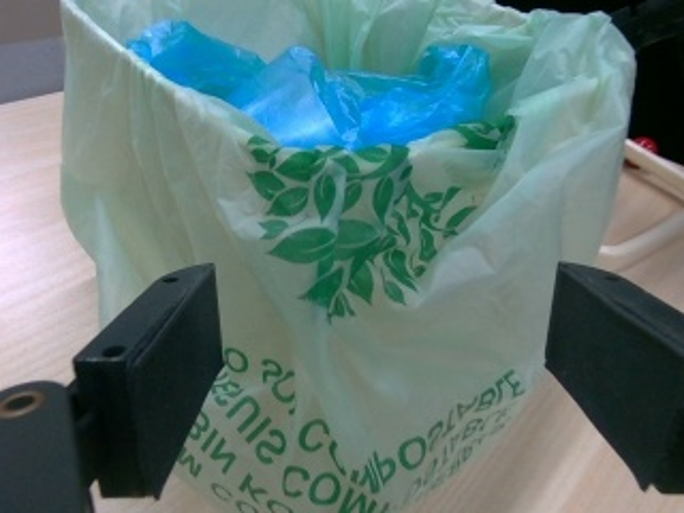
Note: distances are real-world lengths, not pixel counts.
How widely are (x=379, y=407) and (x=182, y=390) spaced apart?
0.161 ft

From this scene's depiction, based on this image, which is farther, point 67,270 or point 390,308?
point 67,270

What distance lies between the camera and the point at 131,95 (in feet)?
0.422

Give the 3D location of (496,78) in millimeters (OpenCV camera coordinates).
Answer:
(66, -76, 196)

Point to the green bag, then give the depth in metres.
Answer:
[345, 266], 0.099 metres

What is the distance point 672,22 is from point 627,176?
0.194 meters

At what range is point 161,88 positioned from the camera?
0.115 meters

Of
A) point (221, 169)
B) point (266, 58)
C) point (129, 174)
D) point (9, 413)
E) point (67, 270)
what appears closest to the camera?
point (9, 413)

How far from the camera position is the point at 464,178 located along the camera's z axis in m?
0.113

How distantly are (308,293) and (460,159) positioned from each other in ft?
0.156

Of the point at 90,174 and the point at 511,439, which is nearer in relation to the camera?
the point at 90,174

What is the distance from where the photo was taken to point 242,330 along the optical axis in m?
0.105

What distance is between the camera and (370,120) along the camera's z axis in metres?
0.182

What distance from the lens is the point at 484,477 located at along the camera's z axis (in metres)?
0.195

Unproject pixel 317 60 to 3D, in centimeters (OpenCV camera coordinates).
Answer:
(-0.9, -7.4, 17.5)

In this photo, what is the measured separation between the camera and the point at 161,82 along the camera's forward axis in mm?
116

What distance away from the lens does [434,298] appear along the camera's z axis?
112 millimetres

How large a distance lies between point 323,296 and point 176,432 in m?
0.039
